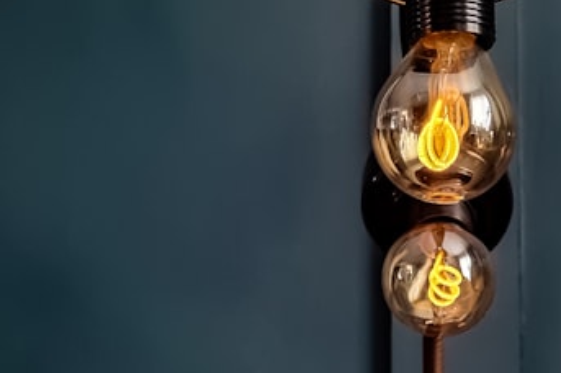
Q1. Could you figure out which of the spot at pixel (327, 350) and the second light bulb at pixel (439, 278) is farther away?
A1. spot at pixel (327, 350)

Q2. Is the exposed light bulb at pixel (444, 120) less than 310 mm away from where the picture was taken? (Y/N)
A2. N

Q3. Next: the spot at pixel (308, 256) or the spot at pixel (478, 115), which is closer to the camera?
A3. spot at pixel (478, 115)

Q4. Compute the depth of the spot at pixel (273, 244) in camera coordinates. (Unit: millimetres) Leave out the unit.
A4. 940

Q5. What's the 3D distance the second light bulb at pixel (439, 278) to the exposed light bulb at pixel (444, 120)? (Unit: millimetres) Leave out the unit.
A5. 63

